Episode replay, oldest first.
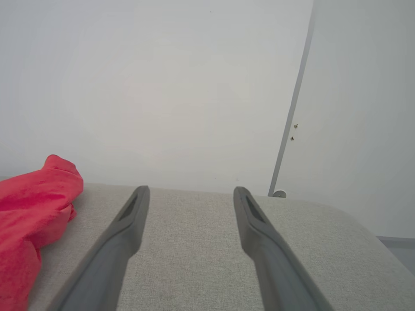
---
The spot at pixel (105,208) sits 353 millimetres from the camera.
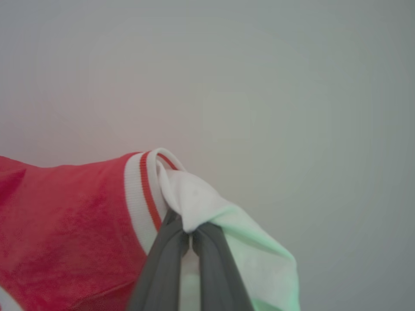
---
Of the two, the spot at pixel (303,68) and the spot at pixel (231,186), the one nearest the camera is the spot at pixel (303,68).
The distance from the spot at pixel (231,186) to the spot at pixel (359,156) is 105 millimetres.
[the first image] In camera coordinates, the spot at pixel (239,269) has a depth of 263 millimetres.
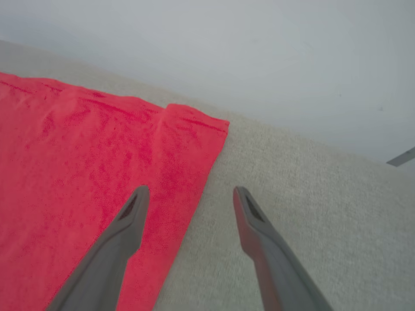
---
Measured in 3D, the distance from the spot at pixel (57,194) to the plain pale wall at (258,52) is 335 millimetres.
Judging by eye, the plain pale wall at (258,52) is 345 millimetres from the camera.
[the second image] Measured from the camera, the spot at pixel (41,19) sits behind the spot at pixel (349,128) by 29 millimetres.
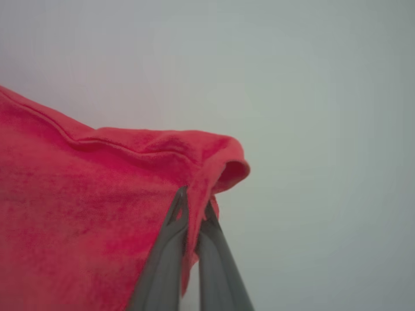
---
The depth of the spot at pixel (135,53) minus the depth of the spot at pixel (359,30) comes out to 26 millimetres.
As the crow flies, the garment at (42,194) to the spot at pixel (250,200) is 166 millimetres.
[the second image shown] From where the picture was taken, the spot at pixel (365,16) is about 153 millimetres away.
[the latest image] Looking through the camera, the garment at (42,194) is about 146 millimetres away.
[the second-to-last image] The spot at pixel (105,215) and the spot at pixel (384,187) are 285 millimetres apart.
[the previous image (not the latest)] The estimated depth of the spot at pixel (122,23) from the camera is 391 millimetres.
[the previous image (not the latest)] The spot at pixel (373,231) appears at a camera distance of 203 millimetres.
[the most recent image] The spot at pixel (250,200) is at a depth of 190 millimetres.
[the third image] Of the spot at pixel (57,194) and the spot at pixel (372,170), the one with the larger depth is the spot at pixel (372,170).
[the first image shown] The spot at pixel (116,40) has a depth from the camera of 504 millimetres.
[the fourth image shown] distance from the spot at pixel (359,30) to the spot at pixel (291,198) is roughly 122 millimetres
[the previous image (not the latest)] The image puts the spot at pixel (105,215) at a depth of 189 millimetres.
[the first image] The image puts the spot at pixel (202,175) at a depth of 627 millimetres.
